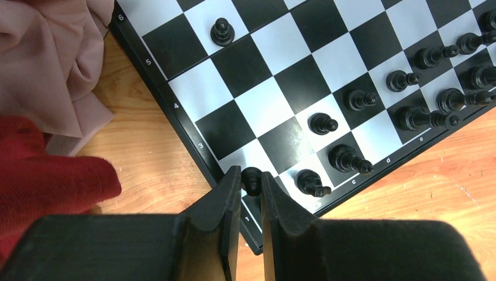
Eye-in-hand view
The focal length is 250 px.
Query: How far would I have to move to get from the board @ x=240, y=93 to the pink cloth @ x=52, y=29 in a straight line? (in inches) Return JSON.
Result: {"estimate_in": 4.2}
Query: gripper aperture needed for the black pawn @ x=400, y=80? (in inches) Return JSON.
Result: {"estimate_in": 0.5}
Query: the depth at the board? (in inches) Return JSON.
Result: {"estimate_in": 6.9}
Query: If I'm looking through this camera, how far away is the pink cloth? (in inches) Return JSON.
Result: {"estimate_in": 4.8}
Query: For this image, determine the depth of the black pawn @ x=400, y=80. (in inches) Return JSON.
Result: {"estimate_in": 7.0}
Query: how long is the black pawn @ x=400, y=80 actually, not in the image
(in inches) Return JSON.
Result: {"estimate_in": 0.9}
